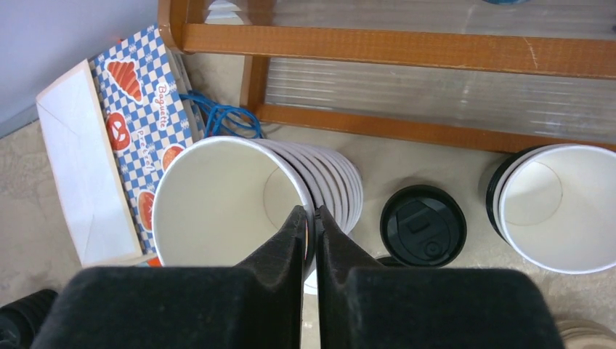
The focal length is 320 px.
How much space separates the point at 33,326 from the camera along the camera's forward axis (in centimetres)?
47.3

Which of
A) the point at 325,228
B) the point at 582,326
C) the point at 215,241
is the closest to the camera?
the point at 325,228

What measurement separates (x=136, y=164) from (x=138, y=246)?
0.110m

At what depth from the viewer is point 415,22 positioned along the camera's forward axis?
1.111 feet

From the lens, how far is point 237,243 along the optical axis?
19.4 cm

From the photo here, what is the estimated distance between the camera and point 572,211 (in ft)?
0.865

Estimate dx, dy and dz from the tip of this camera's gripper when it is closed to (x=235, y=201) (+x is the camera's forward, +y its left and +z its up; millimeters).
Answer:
(48, 47, 1)

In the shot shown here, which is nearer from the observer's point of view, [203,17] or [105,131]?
[203,17]

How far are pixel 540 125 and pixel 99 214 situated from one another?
0.561 m

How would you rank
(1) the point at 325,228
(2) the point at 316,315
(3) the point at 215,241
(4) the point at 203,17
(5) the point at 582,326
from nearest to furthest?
(1) the point at 325,228, (3) the point at 215,241, (4) the point at 203,17, (5) the point at 582,326, (2) the point at 316,315

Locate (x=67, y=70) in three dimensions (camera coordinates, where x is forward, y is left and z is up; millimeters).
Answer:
(452, 357, 158)

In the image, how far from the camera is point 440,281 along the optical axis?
33mm

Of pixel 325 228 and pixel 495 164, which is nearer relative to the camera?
pixel 325 228

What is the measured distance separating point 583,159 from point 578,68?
7.7 cm

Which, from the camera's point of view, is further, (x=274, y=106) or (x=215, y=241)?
(x=274, y=106)

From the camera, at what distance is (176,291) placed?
3.2cm

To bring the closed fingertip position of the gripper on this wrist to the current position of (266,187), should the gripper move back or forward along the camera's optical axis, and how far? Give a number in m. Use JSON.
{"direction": "forward", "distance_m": 0.066}

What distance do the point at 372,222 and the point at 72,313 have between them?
359 mm

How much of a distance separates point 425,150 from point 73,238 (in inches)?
20.69

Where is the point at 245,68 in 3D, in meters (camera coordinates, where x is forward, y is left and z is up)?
(0.359, 0.078, 0.127)

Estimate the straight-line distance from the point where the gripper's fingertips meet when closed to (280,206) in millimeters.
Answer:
71

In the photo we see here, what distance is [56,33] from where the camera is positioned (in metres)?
0.375

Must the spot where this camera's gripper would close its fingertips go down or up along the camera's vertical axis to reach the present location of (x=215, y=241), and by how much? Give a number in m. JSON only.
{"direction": "down", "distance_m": 0.021}

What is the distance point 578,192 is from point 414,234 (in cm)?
14.2

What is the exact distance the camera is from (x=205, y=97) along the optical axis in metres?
0.412

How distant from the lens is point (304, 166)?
161 millimetres

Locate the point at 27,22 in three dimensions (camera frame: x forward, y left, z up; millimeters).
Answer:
(347, 319, 174)
